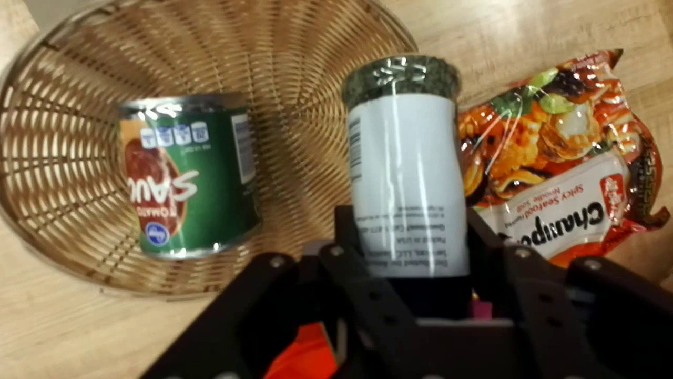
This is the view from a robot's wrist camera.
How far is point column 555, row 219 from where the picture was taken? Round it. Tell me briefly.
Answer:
Approximately 23 centimetres.
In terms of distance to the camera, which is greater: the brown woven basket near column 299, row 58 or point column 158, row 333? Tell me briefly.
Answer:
It's point column 158, row 333.
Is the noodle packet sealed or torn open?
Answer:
It looks sealed.
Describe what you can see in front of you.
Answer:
My gripper is at the bottom of the view, with a jar of dried green flakes with a white label between its fingers. Behind it, a woven basket with a can of tomato sauce in it sits on a pale wood surface. A shiny packet of Champong spicy seafood noodles lies to the right, and part of something red-orange shows beneath the gripper.
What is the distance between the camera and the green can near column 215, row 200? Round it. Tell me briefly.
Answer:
About 18 centimetres.
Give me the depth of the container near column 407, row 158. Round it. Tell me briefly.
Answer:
Maybe 13 centimetres.
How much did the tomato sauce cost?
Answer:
I can't tell from the photo.
